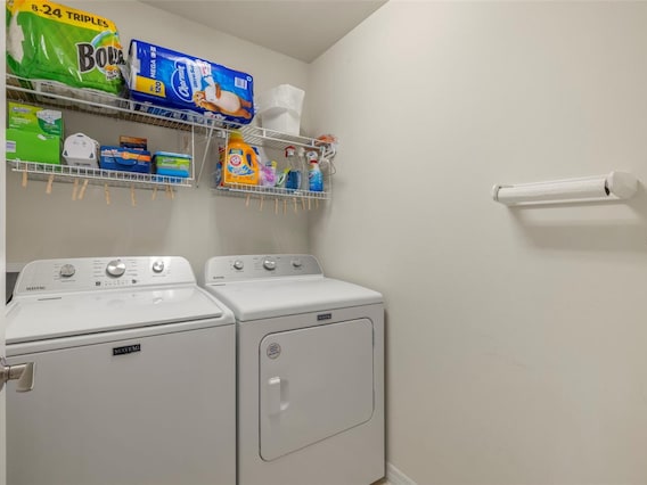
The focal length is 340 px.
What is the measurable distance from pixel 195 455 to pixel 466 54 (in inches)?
73.9

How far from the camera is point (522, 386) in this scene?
1239 mm

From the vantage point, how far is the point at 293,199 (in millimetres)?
2265

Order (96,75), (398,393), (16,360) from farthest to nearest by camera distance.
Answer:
1. (398,393)
2. (96,75)
3. (16,360)

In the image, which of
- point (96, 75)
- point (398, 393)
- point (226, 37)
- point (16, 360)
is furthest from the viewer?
point (226, 37)

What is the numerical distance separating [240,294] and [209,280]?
316mm

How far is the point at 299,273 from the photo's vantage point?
6.90 ft

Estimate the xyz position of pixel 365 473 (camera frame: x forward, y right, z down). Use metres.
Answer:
(1.66, 0.20, 1.13)

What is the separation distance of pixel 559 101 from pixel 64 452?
1909 millimetres

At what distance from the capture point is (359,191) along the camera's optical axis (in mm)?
1939

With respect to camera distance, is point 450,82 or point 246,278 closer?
point 450,82

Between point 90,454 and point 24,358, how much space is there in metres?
0.37

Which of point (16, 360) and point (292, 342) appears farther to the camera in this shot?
point (292, 342)

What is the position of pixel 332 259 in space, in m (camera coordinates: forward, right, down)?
(2.17, 0.06, 0.11)

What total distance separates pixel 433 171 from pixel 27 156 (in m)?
1.65

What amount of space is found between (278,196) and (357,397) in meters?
1.23

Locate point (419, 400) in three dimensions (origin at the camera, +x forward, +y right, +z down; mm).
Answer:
(1612, 458, 750)

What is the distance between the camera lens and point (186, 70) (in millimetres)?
1539

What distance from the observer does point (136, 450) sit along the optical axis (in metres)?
1.13

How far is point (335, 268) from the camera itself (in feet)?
7.03

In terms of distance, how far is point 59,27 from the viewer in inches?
50.8

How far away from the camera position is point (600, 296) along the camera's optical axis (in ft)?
3.43
